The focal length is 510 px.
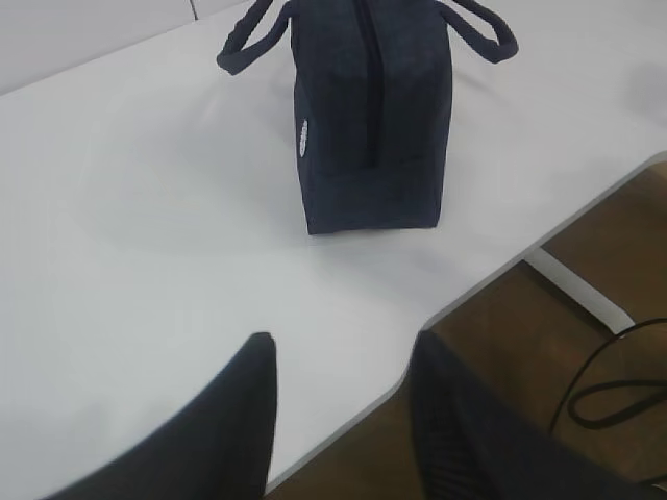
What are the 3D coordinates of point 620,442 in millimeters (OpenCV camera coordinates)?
(579, 422, 1043)

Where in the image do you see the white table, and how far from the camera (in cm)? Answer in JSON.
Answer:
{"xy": [157, 240], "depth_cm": 52.9}

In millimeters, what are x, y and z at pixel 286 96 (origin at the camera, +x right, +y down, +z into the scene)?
(-61, -175, 657)

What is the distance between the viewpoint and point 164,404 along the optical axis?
42.0cm

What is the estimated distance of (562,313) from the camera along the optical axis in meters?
1.238

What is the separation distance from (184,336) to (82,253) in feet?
0.516

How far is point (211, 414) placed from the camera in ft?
0.270

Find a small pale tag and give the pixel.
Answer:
(303, 136)

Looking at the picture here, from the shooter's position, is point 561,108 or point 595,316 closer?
point 561,108

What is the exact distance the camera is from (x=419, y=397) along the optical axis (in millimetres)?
107

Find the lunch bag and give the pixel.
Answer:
(370, 116)

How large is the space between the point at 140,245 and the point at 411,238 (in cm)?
27.5

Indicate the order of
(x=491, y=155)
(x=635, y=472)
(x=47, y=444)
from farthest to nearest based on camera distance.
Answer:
(x=635, y=472)
(x=491, y=155)
(x=47, y=444)

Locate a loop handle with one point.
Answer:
(485, 25)

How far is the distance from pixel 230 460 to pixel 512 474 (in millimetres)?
39

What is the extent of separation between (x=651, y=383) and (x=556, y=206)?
0.830 m

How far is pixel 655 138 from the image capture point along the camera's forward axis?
1.844ft

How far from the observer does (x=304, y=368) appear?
43.0 centimetres

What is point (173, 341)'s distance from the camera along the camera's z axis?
1.493 feet

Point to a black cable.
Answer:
[615,386]

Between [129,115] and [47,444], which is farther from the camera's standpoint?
[129,115]

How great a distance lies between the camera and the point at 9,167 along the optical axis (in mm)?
613
